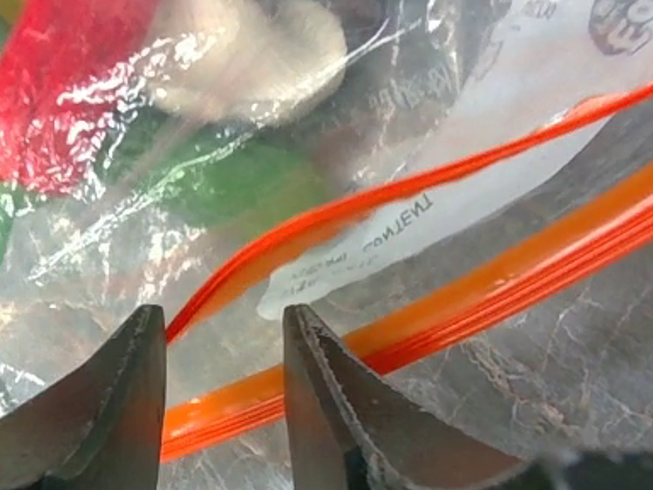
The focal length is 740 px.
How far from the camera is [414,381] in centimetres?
19.8

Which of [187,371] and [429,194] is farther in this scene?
[187,371]

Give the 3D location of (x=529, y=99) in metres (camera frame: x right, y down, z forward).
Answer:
(0.047, -0.034, 0.180)

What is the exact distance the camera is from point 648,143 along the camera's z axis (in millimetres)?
180

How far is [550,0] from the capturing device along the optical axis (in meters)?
0.173

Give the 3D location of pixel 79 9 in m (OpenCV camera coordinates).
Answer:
(-0.063, -0.060, 0.178)

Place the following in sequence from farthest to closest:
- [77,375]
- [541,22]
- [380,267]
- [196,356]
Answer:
[196,356], [380,267], [541,22], [77,375]

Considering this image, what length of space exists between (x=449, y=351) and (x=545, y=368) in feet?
0.076

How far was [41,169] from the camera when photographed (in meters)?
0.188

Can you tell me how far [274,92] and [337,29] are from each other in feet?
0.084

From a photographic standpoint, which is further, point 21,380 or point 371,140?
point 21,380

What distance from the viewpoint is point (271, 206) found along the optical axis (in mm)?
201

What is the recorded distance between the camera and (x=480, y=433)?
0.627 ft

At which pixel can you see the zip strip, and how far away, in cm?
[602,225], 14.1 cm

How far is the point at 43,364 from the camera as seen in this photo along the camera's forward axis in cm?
23.5

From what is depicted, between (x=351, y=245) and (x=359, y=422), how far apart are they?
0.105 metres

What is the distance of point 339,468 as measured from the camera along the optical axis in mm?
77

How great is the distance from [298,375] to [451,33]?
11.0 cm
